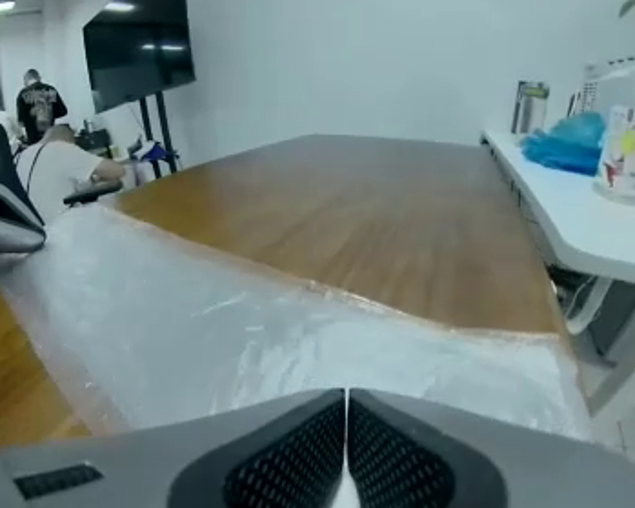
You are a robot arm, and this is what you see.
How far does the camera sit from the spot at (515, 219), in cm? About 24.5 cm from the camera.
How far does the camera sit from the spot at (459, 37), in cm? About 85.2 cm from the camera.
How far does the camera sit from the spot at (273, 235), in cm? About 24.5 cm from the camera.
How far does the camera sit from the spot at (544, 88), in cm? About 45.7 cm from the camera.
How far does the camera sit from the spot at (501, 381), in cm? About 10.5 cm from the camera.
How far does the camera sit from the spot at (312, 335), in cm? About 14.3 cm from the camera.
